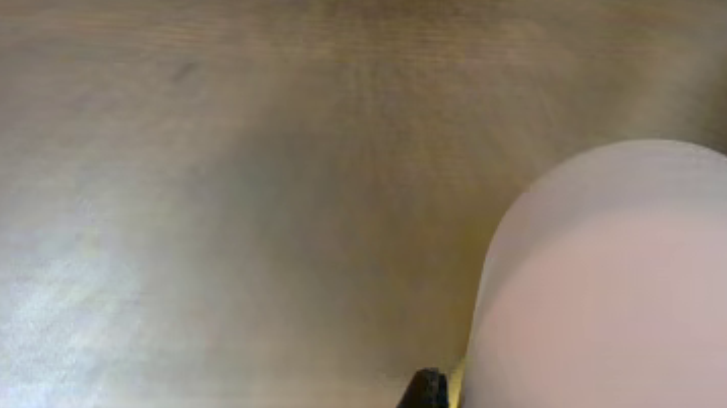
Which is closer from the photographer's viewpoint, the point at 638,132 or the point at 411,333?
the point at 638,132

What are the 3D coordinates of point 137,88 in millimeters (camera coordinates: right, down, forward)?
(-58, -31, 183)

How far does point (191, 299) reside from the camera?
0.708 ft

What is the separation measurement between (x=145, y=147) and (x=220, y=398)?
9.4 centimetres

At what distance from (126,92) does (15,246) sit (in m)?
0.065

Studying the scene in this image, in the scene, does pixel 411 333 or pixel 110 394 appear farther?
pixel 110 394

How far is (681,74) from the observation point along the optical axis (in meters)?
0.162

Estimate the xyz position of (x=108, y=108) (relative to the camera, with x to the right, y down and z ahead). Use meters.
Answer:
(-0.067, -0.026, 0.187)

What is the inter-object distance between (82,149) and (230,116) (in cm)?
4.3

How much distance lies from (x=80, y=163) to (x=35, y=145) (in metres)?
0.012

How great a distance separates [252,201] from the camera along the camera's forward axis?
0.196 m

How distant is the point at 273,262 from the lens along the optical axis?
0.676 ft

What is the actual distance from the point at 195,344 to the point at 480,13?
139 millimetres

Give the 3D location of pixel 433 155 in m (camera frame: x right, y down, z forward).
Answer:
(0.020, -0.014, 0.182)

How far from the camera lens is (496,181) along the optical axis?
18.4 cm

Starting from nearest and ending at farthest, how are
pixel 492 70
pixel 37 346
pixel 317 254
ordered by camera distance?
pixel 492 70, pixel 317 254, pixel 37 346

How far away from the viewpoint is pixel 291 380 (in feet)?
0.752

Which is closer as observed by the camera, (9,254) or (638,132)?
(638,132)

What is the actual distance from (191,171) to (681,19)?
0.453 ft

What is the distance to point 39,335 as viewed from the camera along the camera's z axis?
0.753ft

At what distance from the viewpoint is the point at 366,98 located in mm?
176

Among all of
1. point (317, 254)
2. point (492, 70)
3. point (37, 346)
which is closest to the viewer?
point (492, 70)

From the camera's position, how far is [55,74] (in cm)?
18.3
